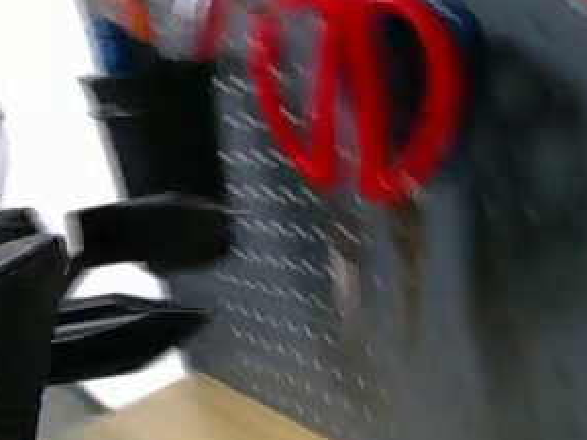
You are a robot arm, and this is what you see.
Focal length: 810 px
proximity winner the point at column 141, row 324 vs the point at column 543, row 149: point at column 141, row 324
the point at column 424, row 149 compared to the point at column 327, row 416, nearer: point at column 424, row 149
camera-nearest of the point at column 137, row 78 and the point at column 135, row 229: point at column 135, row 229
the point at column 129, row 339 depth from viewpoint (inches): 9.9
